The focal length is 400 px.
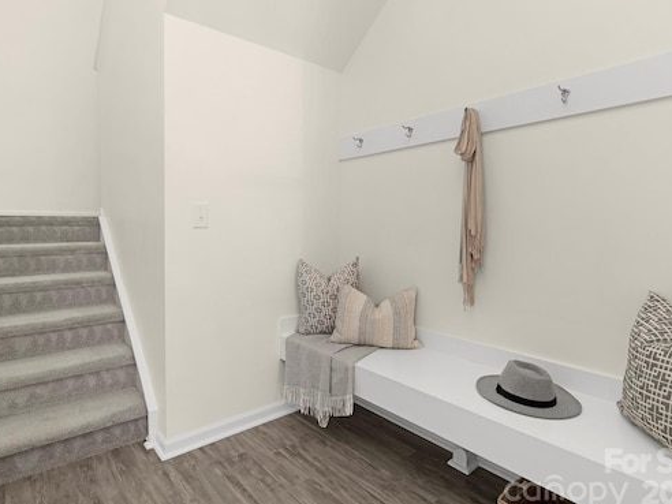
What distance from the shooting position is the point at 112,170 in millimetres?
2578

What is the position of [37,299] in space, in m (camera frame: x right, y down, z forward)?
(-1.77, 0.28, 2.26)

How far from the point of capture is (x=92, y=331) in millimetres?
2248

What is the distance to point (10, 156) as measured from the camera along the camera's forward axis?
3051mm

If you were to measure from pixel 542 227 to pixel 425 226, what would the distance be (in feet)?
1.89

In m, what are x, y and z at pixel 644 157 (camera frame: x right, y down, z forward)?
(1.10, -0.34, 1.51)

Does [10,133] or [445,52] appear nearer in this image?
[445,52]

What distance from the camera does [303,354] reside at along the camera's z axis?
2.16 meters

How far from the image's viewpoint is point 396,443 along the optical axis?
6.96ft

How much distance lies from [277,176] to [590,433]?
5.87ft

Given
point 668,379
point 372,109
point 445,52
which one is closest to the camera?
point 668,379

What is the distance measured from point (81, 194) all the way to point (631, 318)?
394 cm

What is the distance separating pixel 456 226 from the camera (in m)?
2.03

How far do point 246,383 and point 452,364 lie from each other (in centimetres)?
109

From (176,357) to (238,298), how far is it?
0.42 m

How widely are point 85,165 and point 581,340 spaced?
383 centimetres

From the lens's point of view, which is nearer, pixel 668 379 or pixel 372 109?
pixel 668 379

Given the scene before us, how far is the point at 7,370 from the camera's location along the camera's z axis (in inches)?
73.8

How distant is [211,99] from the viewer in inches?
77.5

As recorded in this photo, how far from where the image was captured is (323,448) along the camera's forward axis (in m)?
2.05

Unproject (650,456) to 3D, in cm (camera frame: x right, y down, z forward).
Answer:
(89, 58, 123)

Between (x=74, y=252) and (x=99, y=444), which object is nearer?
(x=99, y=444)

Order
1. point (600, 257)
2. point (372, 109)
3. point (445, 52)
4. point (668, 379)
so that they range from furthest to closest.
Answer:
point (372, 109) → point (445, 52) → point (600, 257) → point (668, 379)
